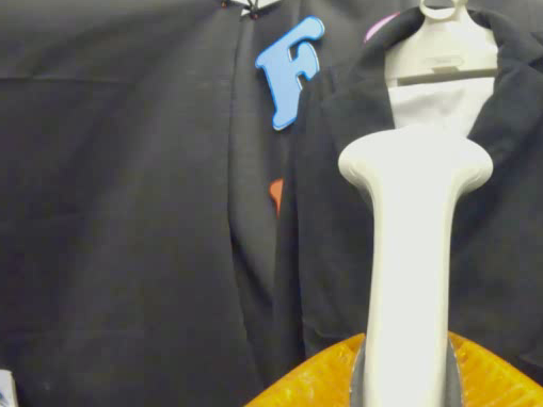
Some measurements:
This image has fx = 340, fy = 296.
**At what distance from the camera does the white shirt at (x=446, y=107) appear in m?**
0.295

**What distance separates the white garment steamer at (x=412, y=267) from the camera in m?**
0.119

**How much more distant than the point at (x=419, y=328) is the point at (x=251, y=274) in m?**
0.903

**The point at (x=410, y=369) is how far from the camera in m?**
0.095

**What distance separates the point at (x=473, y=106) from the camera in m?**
0.273

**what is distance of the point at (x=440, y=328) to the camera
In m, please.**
0.104

